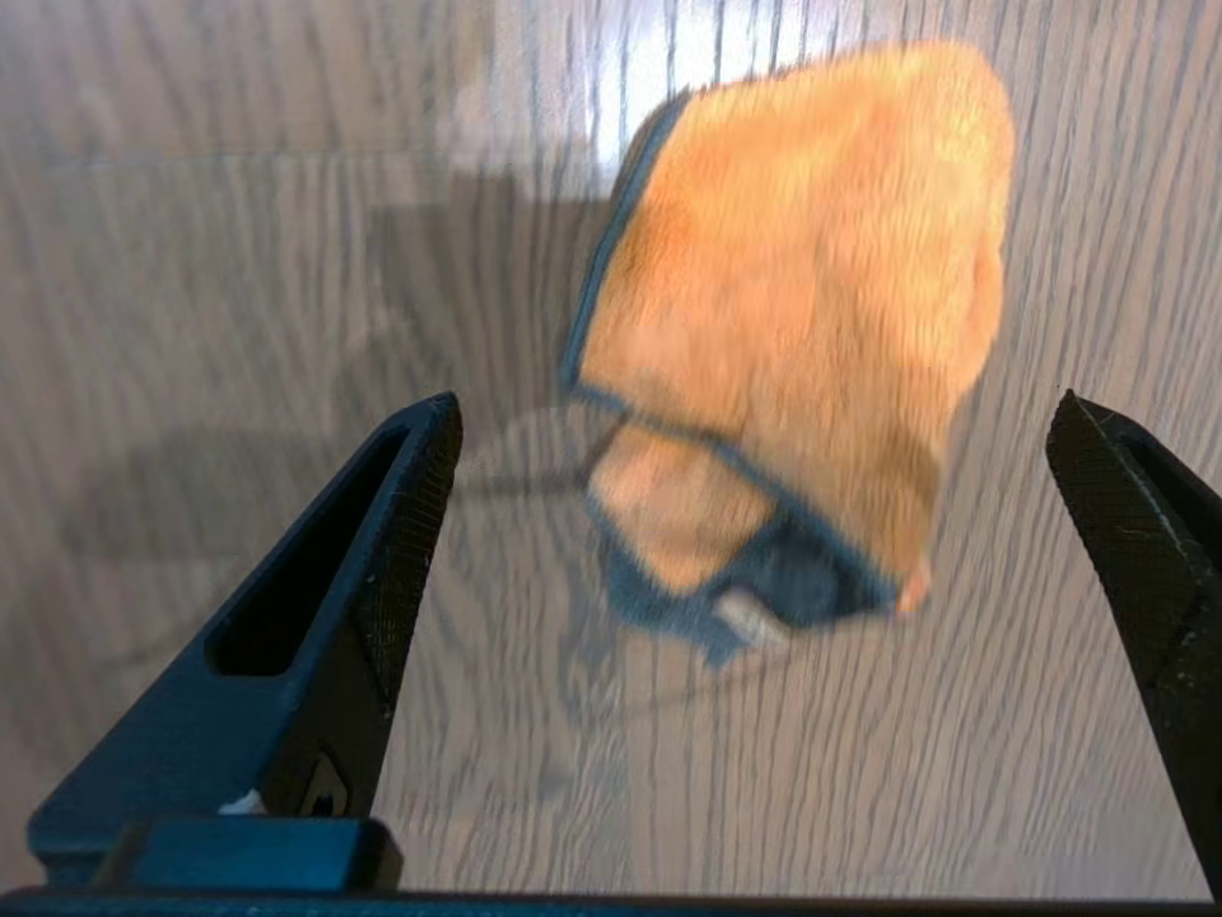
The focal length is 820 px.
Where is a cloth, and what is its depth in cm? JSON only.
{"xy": [794, 292], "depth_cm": 20.2}
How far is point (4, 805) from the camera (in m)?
0.266
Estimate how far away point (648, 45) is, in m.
0.200
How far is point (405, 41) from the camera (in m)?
0.193
